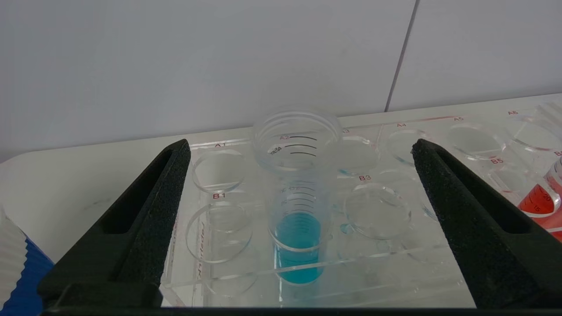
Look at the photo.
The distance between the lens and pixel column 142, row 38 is 21.2 cm.
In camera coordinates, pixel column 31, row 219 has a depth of 22.1 cm.
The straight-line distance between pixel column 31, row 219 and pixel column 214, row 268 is 16.1 cm.
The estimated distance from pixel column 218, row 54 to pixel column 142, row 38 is 5.7 cm.
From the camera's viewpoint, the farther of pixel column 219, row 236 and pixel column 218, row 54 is pixel column 218, row 54.
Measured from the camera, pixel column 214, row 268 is 18.0 cm away.
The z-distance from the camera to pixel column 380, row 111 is 30.2 cm.
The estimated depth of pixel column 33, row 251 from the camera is 12.9 cm.
